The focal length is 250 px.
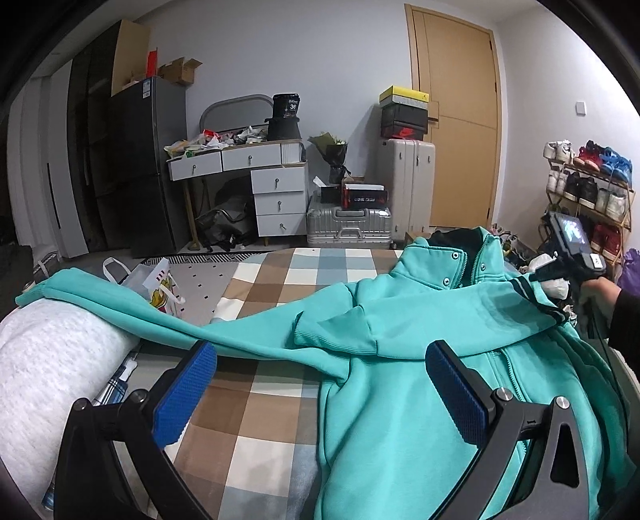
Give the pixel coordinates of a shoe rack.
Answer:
[591, 187]

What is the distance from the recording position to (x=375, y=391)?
0.231m

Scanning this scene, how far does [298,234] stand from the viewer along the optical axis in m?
1.524

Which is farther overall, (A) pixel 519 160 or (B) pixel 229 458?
(A) pixel 519 160

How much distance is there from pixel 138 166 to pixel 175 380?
1.821 m

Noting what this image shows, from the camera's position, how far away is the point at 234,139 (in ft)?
4.334

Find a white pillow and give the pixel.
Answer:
[52,367]

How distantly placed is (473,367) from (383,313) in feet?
0.496

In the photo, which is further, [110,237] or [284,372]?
[110,237]

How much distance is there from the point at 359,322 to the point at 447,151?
1.921m

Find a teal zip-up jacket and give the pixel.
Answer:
(420, 360)

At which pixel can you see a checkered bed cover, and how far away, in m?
(272, 400), 0.239 m

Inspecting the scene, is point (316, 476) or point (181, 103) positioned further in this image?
point (181, 103)

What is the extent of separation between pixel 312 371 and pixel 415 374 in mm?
119

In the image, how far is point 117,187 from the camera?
1.284 metres

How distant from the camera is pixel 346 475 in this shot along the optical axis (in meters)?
0.145

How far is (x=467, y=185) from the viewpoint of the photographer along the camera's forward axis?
1.727 m

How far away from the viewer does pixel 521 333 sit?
29.1 cm

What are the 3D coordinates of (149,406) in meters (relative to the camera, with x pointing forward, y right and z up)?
(0.058, -0.057, -0.043)

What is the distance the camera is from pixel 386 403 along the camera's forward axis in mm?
216

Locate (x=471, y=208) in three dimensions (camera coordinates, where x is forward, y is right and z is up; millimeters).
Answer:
(1826, 1317, 589)
